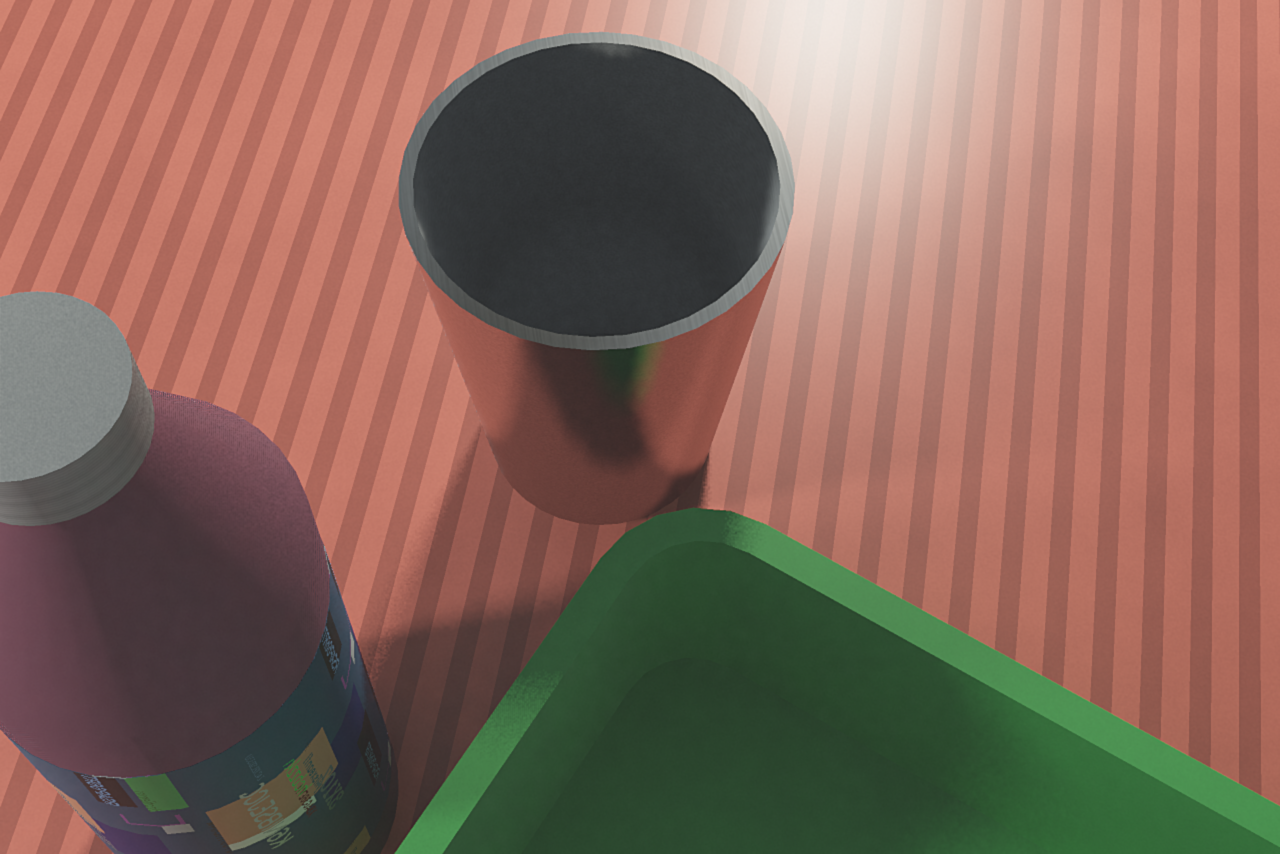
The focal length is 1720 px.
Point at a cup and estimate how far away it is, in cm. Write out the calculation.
Position in the image: (597, 244)
Endpoints: (536, 40), (704, 462)
Size in pixels = sqrt((704 - 536)^2 + (462 - 40)^2) = 454 px
Physical size ≈ 10.9 cm
Distance = focal length * physical size / size in pixels = 1720 * 10.9 / 454 = 41.3 cm
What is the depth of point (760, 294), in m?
0.350
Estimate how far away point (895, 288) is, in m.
0.460
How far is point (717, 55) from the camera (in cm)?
49.9
